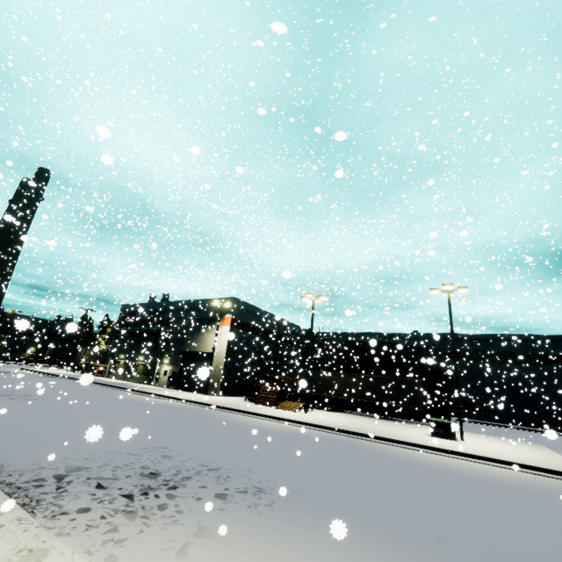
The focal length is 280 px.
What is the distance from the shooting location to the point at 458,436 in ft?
62.2

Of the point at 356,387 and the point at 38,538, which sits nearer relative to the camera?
the point at 38,538

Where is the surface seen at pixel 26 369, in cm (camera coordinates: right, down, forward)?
(-3641, 1264, 4025)

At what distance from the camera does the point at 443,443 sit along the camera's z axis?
1588 cm

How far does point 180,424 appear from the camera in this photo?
14438 mm

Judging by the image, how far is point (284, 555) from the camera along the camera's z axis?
4680mm

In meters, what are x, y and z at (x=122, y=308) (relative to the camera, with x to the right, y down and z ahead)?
(-24.91, 4.35, 44.16)

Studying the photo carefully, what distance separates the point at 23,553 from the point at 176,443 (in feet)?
25.4

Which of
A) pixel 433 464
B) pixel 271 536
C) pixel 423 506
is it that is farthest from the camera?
pixel 433 464

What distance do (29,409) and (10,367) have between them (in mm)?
42327

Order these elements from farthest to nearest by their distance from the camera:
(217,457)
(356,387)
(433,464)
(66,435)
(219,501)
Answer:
1. (356,387)
2. (433,464)
3. (66,435)
4. (217,457)
5. (219,501)

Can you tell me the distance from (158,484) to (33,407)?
42.3ft

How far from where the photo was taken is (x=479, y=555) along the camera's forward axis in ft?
17.5

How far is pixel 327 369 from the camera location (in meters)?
36.3

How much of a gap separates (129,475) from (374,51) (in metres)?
17.5

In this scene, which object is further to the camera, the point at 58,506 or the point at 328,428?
the point at 328,428

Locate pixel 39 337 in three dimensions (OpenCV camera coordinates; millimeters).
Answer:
(-57045, 13404, 66500)

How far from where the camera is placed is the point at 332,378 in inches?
1220

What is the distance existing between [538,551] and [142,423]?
570 inches

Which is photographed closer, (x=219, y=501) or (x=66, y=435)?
(x=219, y=501)

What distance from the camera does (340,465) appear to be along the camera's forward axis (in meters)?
10.2

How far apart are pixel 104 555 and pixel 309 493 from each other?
4.84m

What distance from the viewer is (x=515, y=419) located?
33.9 m
